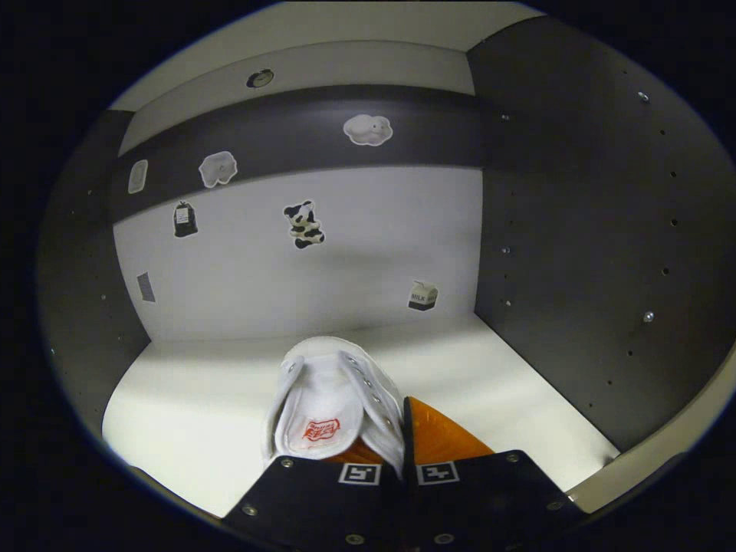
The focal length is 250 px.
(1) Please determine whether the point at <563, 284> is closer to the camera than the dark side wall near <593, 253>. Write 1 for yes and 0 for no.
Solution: 0
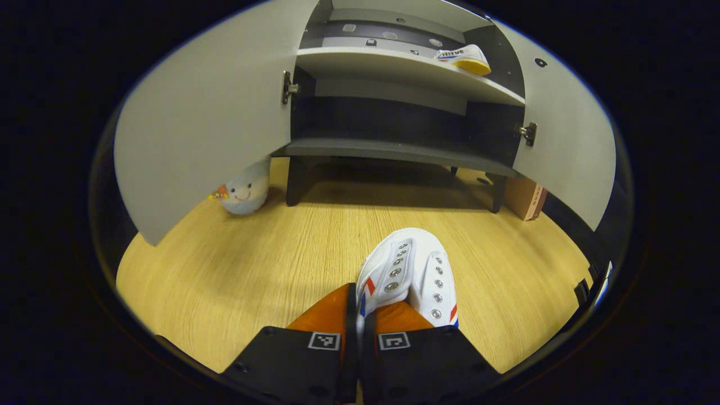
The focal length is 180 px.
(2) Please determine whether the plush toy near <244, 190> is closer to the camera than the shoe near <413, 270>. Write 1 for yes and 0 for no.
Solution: 0
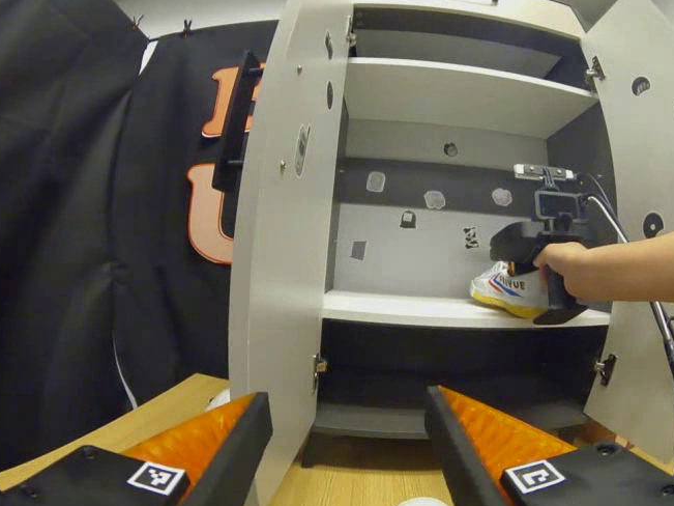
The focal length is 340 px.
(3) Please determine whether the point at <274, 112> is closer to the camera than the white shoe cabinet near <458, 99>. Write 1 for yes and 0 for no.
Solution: 1
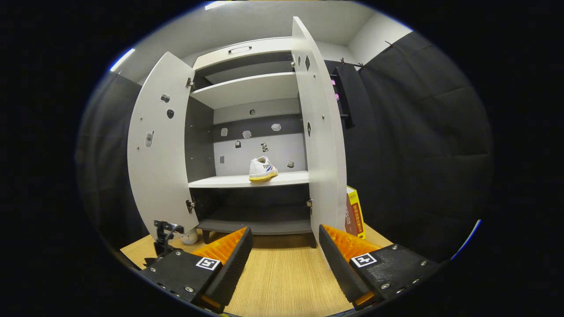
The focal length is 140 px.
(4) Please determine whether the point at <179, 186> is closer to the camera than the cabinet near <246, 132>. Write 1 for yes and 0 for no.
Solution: 1
